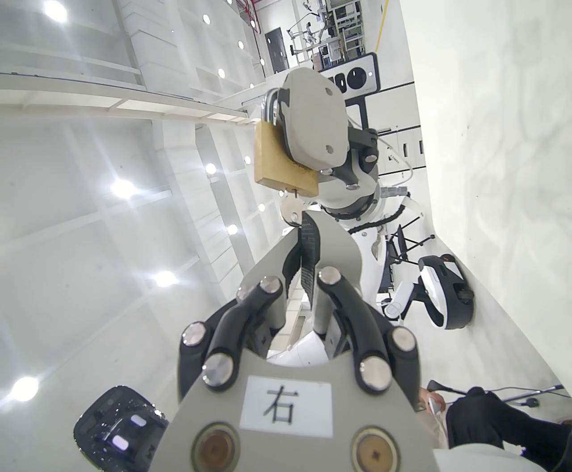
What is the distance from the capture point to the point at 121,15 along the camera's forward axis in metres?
2.787

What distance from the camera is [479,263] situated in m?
0.355

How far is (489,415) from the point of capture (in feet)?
2.448

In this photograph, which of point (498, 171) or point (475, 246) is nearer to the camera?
point (498, 171)

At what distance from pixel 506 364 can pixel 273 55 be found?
689.4 centimetres

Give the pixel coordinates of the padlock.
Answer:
(279, 161)

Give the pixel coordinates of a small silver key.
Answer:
(292, 213)

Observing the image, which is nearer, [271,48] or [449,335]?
[449,335]

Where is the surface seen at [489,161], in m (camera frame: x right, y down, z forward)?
(0.244, -0.083, 0.263)

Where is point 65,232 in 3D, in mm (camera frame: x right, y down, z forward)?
(-2683, 53, 2260)

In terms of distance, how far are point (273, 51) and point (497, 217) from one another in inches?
264.75

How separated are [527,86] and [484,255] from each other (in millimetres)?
247

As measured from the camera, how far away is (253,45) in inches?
208.92

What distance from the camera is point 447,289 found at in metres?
1.725

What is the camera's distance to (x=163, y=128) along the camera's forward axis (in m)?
3.111

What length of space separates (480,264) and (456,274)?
174.5cm

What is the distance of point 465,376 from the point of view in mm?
2003

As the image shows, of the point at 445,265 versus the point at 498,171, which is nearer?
the point at 498,171

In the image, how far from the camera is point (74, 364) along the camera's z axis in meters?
2.231
